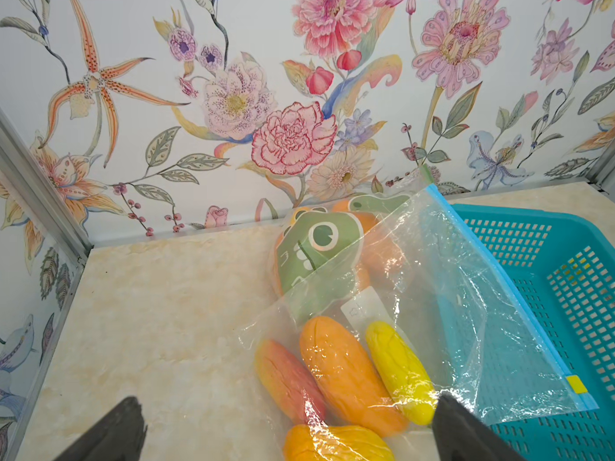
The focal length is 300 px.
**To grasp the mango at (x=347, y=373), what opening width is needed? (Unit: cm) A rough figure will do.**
7 cm

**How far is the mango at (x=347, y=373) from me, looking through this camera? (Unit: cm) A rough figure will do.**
35 cm

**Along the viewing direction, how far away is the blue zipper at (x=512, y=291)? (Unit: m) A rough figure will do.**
0.32 m

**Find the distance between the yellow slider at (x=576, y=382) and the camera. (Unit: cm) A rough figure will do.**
26 cm

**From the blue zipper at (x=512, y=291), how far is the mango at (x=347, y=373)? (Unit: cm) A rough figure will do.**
20 cm

